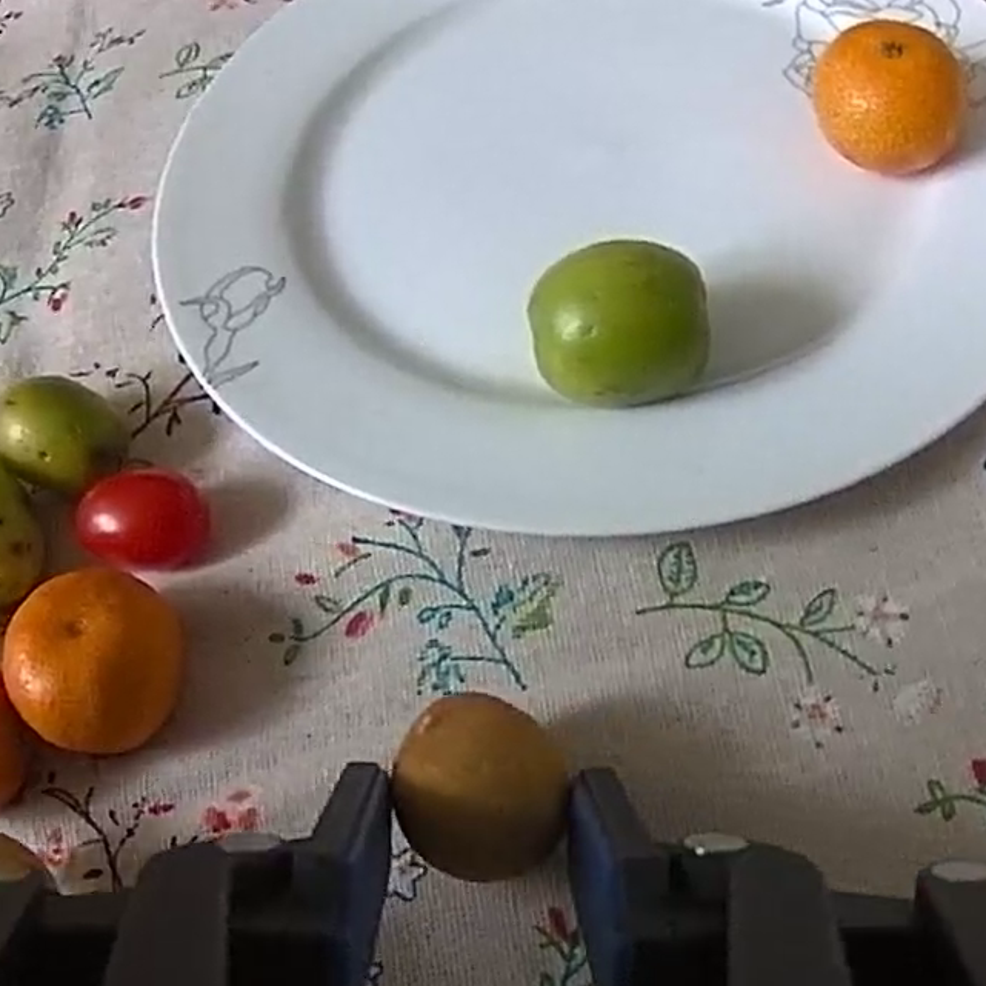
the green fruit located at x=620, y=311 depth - 0.192 metres
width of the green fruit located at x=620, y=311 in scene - 0.031 metres
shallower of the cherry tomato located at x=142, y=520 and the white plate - the cherry tomato
